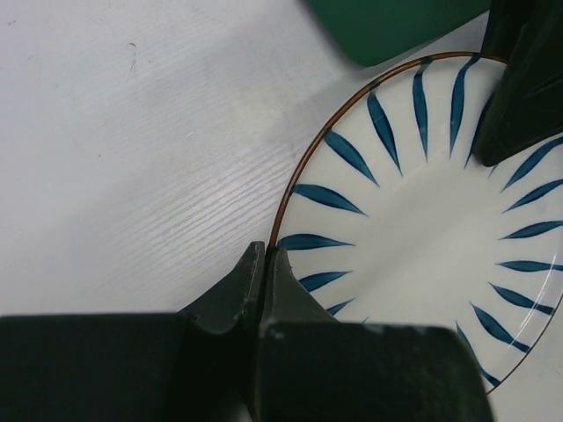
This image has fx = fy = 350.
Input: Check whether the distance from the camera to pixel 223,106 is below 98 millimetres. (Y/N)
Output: N
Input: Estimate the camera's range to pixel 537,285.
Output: around 208 millimetres
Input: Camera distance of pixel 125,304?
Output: around 209 millimetres
